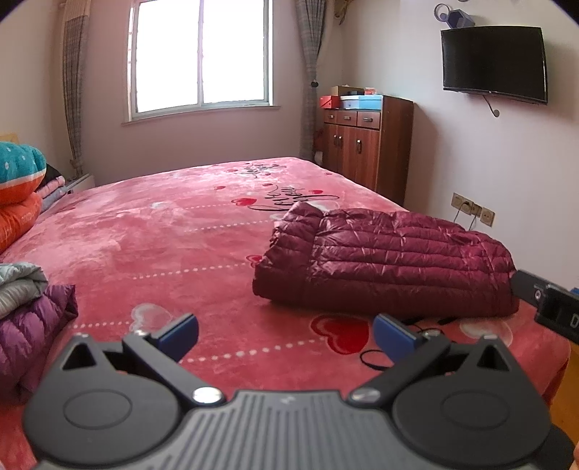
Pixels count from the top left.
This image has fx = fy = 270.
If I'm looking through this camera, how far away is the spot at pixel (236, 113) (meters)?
Looks like 2.149 meters.
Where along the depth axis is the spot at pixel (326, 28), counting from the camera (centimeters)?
Estimated at 182.2 centimeters.
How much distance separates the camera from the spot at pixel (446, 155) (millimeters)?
Roughly 1377 millimeters.
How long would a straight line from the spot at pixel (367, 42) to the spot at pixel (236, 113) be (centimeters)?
approx 132.5 centimeters
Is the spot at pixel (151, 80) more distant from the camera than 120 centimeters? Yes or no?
Yes.
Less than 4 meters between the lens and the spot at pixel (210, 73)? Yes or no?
Yes.
